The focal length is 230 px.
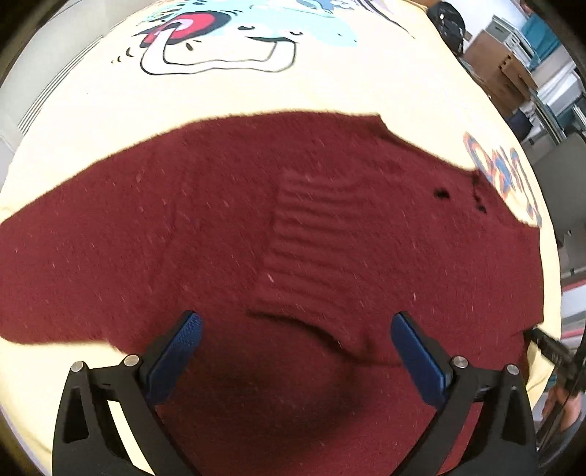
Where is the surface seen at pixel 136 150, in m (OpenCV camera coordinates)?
(-0.164, -0.100, 0.175)

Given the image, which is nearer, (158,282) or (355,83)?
(158,282)

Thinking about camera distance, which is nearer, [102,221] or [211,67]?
[102,221]

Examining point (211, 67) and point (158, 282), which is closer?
point (158, 282)

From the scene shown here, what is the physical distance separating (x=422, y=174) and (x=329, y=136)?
109 millimetres

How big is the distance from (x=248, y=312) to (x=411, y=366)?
0.379 feet

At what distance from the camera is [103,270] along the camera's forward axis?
14.6 cm

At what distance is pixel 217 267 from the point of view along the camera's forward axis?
0.535ft

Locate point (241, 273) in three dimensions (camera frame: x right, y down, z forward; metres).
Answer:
(-0.039, 0.020, 0.164)

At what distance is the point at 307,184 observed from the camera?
0.185 meters

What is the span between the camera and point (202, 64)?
221mm

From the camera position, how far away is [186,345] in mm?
93

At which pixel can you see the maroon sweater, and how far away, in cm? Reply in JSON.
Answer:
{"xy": [227, 235], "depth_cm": 17.0}

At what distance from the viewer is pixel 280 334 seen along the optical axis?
158mm

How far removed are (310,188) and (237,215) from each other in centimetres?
6.4

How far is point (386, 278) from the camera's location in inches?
6.99

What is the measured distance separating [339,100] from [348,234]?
18.2 centimetres

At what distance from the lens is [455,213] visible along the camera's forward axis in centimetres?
20.4

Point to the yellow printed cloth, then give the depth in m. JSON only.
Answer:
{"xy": [330, 88], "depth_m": 0.240}
